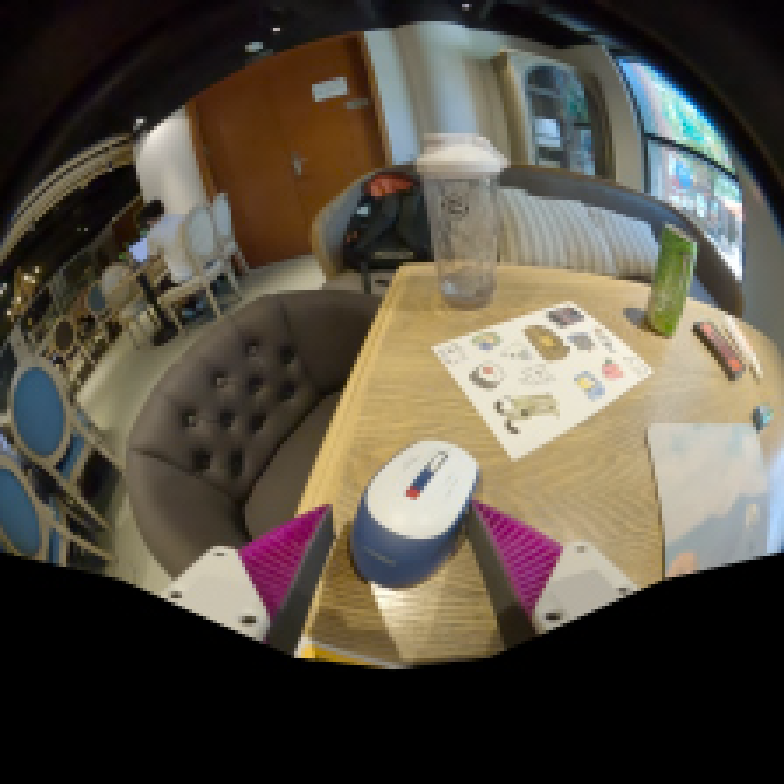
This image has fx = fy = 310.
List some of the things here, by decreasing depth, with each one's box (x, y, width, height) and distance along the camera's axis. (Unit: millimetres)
1. blue upholstered chair: [210, 192, 38, 81]; 2165 mm
2. black backpack: [343, 172, 91, 122]; 1004 mm
3. striped cushion: [500, 189, 116, 87]; 866 mm
4. brown leather armchair: [126, 290, 252, 288]; 506 mm
5. sticker sheet: [434, 301, 217, 161]; 272 mm
6. clear plastic bottle: [416, 133, 92, 175]; 236 mm

